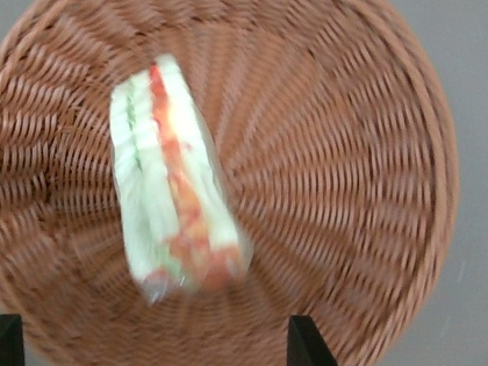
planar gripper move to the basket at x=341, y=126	11 centimetres right, then 6 centimetres up.
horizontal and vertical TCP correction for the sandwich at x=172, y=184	0 centimetres right, then 4 centimetres up.
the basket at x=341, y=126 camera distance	30 centimetres.
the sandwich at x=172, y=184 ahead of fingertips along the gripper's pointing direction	5 centimetres.
